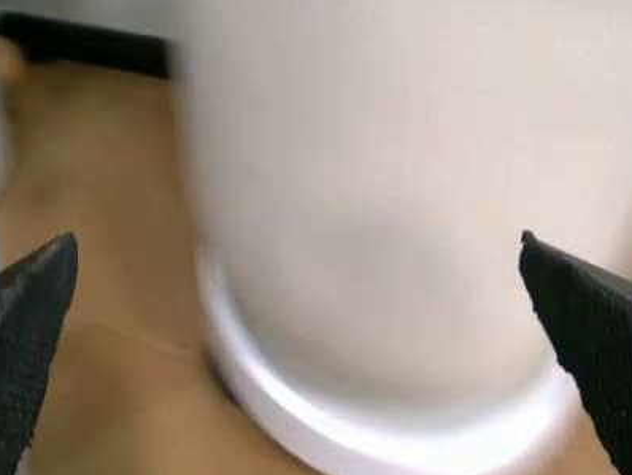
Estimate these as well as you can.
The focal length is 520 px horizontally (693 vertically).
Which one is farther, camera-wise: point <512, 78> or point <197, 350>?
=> Point <197, 350>
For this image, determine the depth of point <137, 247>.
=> 704 millimeters
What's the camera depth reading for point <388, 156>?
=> 290 millimeters
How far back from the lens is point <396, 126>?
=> 280 millimeters
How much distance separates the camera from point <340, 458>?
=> 450 millimeters
